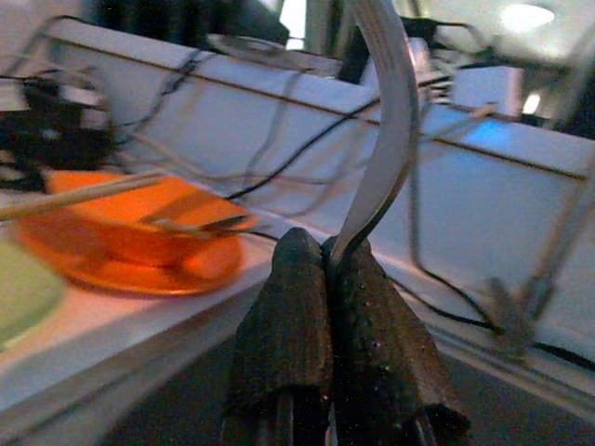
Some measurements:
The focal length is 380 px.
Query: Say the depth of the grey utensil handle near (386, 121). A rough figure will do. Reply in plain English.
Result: The grey utensil handle near (386, 121) lies at roughly 72 mm from the camera.
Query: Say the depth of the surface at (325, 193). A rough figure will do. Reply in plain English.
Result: The surface at (325, 193) lies at roughly 501 mm from the camera.
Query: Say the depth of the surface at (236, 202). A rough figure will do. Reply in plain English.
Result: The surface at (236, 202) lies at roughly 553 mm from the camera.
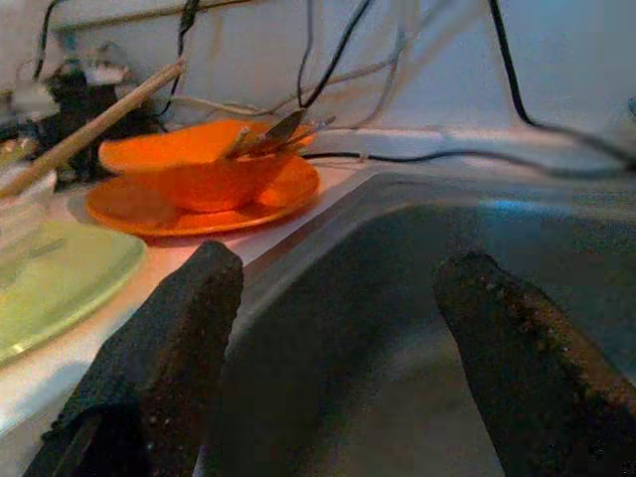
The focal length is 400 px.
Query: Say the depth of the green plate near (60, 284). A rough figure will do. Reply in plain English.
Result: The green plate near (60, 284) lies at roughly 252 mm from the camera.
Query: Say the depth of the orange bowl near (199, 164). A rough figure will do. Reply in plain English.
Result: The orange bowl near (199, 164) lies at roughly 293 mm from the camera.
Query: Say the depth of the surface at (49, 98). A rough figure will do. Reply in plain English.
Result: The surface at (49, 98) lies at roughly 586 mm from the camera.
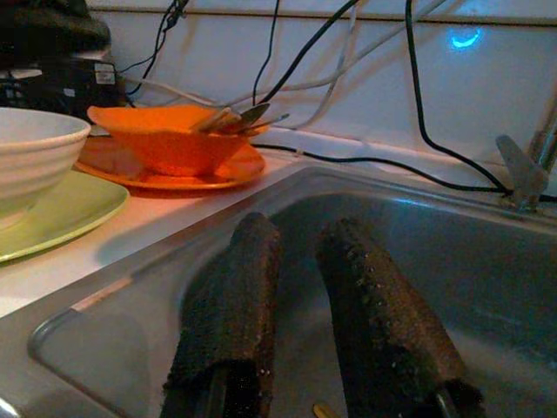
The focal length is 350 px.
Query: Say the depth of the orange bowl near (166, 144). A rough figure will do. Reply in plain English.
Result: The orange bowl near (166, 144) lies at roughly 332 mm from the camera.
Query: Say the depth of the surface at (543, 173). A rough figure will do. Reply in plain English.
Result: The surface at (543, 173) lies at roughly 358 mm from the camera.
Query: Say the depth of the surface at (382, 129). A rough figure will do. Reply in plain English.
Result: The surface at (382, 129) lies at roughly 489 mm from the camera.
